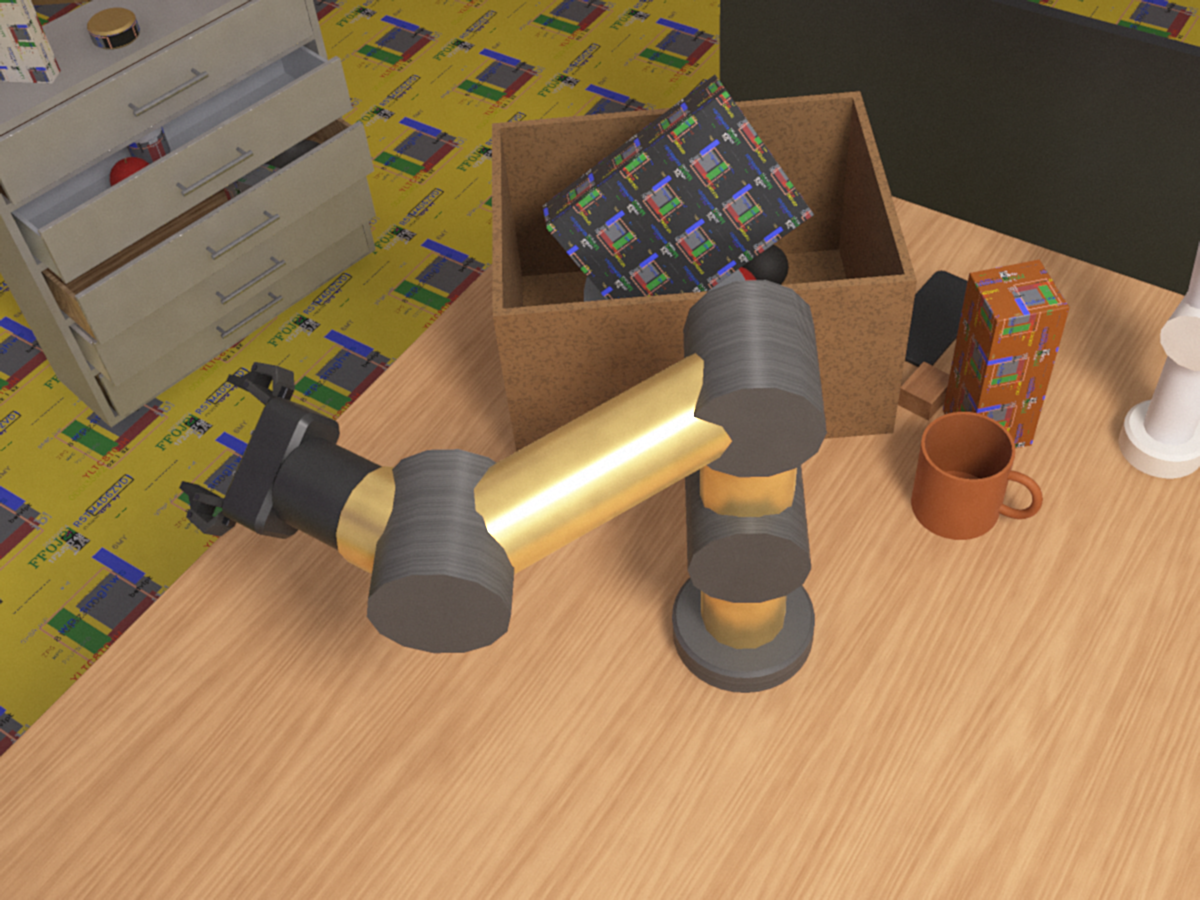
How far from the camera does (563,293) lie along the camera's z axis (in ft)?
5.282

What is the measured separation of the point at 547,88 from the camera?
11.269 ft

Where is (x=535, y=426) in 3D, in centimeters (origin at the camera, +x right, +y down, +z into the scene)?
(-6.7, -2.4, 140.3)

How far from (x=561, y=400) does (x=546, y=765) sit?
0.368m

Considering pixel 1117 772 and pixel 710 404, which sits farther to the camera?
pixel 1117 772

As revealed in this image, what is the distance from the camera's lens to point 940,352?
150.3cm

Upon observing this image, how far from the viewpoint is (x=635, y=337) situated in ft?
4.306

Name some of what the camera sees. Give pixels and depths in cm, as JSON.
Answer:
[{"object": "phone", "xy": [935, 318], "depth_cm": 153.6}, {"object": "box", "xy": [677, 202], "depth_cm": 130.7}]

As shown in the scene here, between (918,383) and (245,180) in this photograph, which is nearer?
(918,383)

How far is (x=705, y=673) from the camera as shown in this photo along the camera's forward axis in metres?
1.246

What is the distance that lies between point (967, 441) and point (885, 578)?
165 mm

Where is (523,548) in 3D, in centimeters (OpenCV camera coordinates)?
(-5.4, 7.0, 96.2)

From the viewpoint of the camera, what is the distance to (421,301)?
2.960 meters

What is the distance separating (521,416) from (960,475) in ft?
1.492

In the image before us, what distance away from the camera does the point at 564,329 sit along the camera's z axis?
51.14 inches

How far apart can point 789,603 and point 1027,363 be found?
331 mm

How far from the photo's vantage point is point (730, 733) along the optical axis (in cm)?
122.9

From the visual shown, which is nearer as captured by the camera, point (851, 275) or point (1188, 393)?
point (1188, 393)
